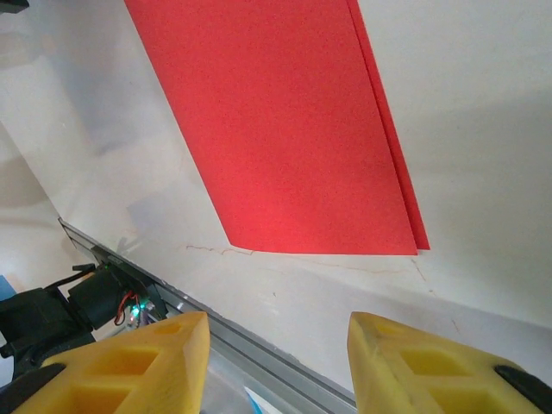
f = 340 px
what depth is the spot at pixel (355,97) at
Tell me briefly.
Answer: 92mm.
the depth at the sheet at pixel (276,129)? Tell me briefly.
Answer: Estimated at 120mm.
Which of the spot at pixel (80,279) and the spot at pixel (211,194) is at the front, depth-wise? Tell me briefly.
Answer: The spot at pixel (211,194) is closer to the camera.
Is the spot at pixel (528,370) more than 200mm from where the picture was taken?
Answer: no
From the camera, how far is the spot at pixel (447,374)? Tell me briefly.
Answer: 70mm, roughly.
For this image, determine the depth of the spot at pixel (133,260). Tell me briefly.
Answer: Somewhere near 389mm.
